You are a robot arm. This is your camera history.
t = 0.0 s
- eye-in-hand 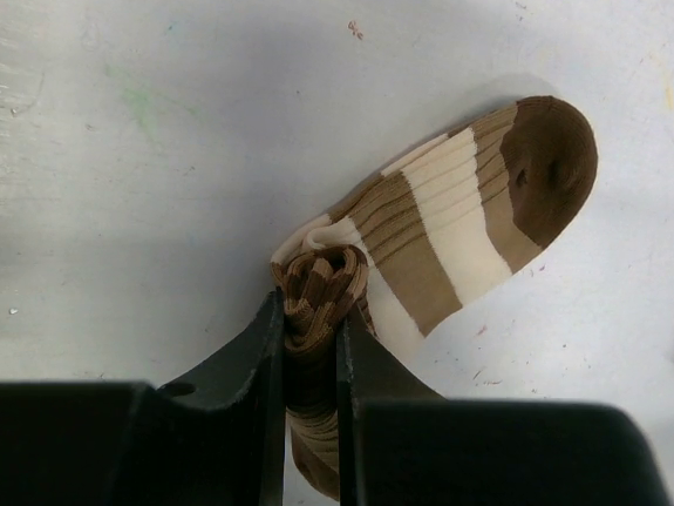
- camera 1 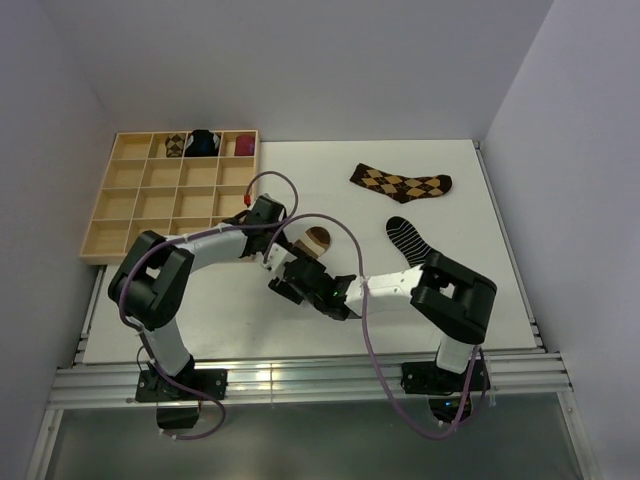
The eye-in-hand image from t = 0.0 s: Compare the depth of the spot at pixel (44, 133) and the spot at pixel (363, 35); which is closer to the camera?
the spot at pixel (44, 133)

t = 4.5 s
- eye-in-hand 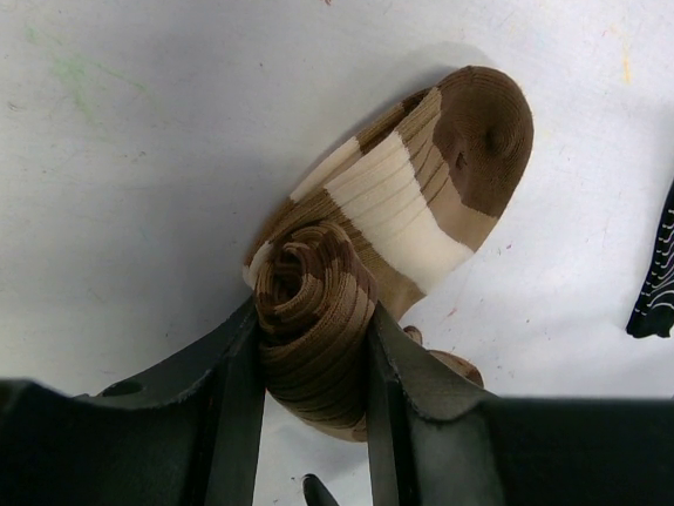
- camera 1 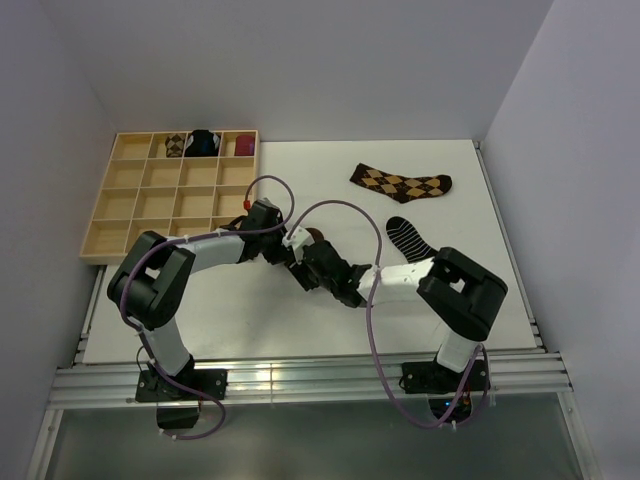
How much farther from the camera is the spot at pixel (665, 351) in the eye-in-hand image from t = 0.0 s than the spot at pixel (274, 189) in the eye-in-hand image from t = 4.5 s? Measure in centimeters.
18.2 cm

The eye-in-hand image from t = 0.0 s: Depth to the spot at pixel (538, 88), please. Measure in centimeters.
17.1 cm

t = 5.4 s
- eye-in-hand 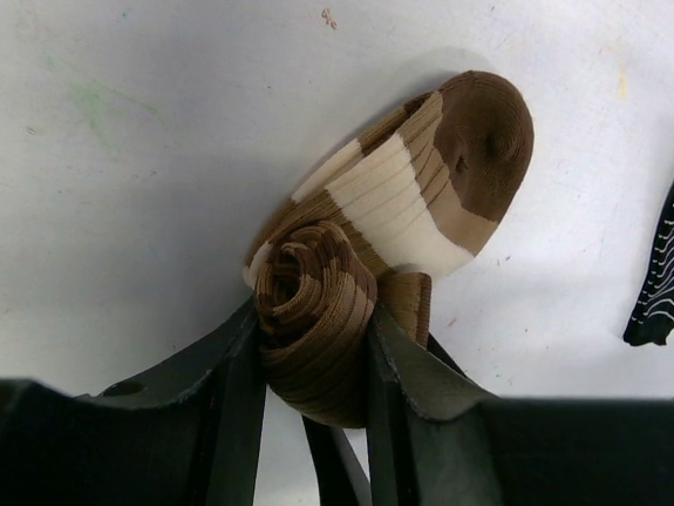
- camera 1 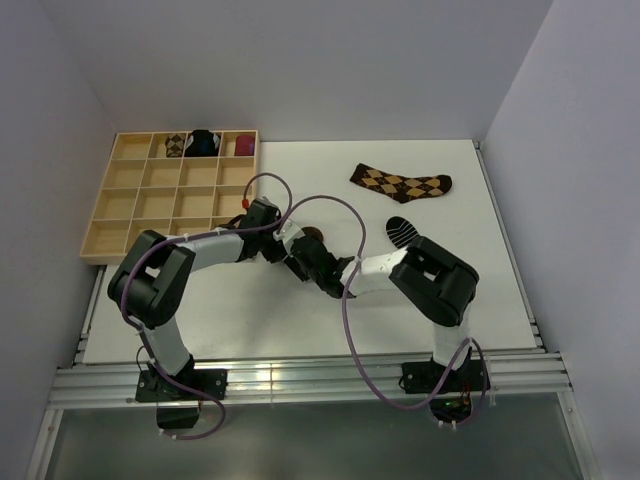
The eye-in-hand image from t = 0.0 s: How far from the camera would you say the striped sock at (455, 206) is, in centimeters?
16.7 cm

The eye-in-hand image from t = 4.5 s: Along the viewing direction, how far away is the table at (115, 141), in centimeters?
10.7 cm

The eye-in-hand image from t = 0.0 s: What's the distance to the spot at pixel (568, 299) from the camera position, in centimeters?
23.9 cm

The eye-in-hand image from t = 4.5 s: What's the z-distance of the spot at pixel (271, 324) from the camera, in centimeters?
12.4 cm

